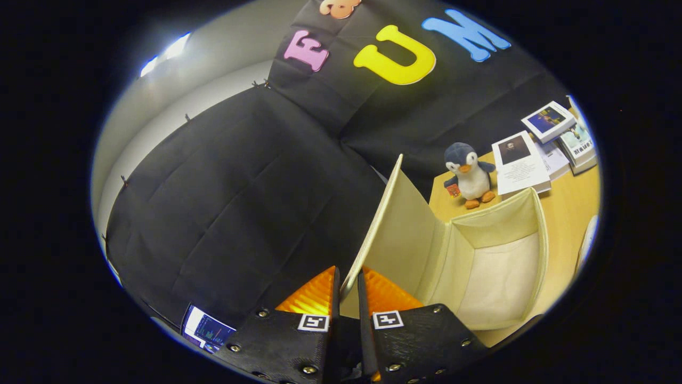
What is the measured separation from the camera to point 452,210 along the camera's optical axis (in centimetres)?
57.7

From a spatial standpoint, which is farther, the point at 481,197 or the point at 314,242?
the point at 314,242

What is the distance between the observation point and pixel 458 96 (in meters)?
0.487

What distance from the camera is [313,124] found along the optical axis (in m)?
0.876

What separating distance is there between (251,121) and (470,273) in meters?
1.077

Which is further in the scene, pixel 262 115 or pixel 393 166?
pixel 393 166

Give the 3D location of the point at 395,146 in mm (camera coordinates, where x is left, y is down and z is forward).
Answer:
(-268, -326, 886)

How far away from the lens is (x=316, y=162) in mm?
848

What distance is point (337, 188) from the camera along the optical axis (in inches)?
34.92

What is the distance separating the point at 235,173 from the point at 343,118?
646 mm

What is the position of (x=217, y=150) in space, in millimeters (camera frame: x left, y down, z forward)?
(574, -248, 594)

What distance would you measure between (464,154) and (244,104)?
1.030 metres

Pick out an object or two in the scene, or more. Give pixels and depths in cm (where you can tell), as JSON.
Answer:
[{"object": "storage box", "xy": [501, 277]}, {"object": "wooden desk", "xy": [567, 202]}, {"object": "plush penguin", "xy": [469, 175], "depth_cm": 42.4}]

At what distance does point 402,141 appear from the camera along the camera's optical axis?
84.3 centimetres

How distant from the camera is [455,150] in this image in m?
0.408

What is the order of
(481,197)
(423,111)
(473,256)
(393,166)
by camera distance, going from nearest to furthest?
1. (473,256)
2. (481,197)
3. (423,111)
4. (393,166)

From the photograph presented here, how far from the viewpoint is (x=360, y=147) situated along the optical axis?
99.7 cm

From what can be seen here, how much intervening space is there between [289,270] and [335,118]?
919mm
